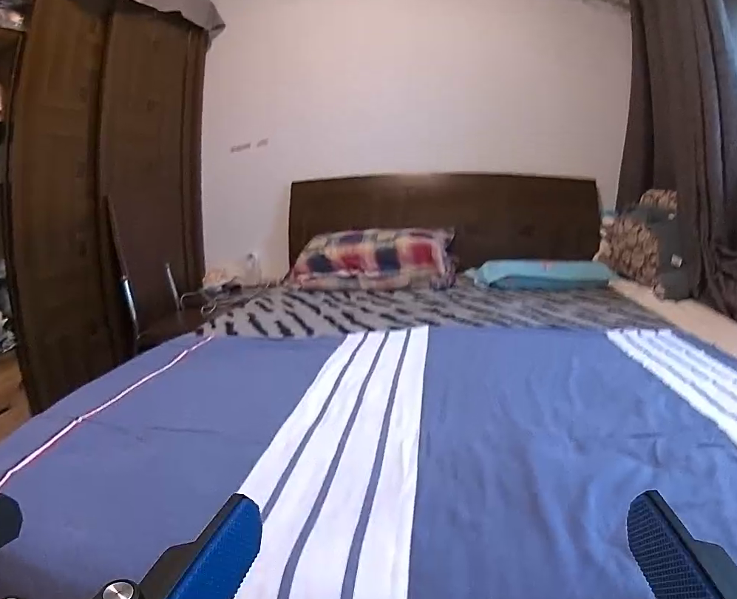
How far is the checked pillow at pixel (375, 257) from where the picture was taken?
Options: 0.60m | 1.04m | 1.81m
1.81m
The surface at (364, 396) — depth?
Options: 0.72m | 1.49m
0.72m
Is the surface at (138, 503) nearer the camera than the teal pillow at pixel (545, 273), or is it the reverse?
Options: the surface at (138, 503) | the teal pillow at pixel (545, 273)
the surface at (138, 503)
